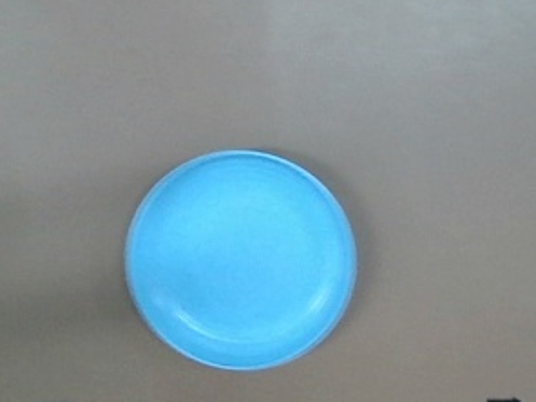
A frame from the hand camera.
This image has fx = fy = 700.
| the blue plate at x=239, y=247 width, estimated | 0.20 m |
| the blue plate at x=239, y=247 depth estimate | 0.62 m |
